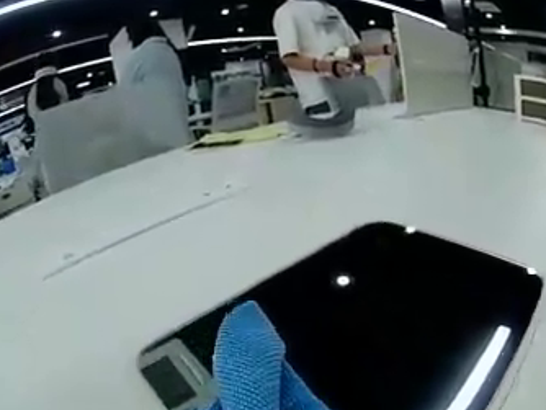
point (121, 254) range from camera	328 millimetres
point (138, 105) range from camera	1050 millimetres
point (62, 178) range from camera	905 millimetres
